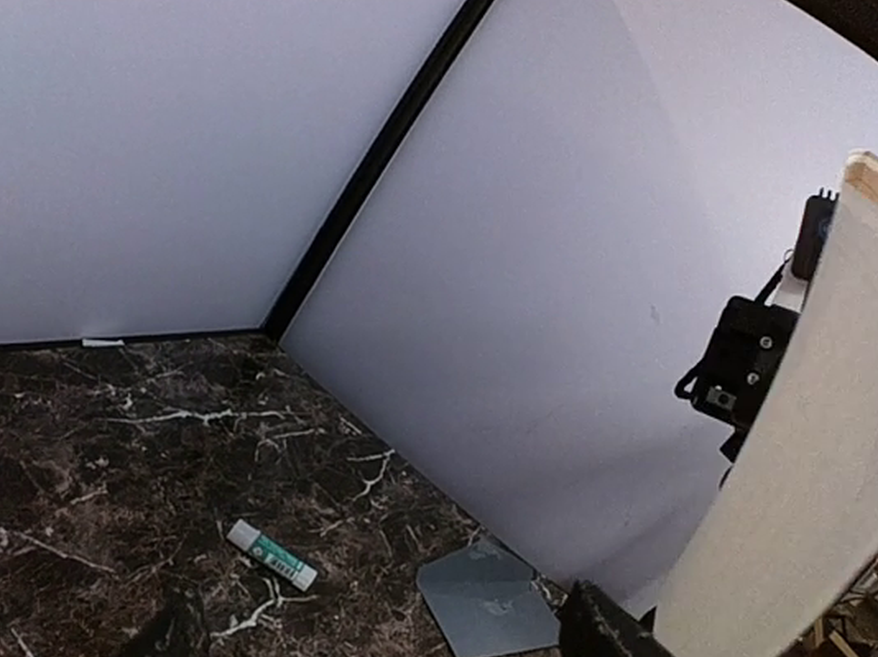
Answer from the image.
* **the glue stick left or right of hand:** left
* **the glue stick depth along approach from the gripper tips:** 30.3 cm
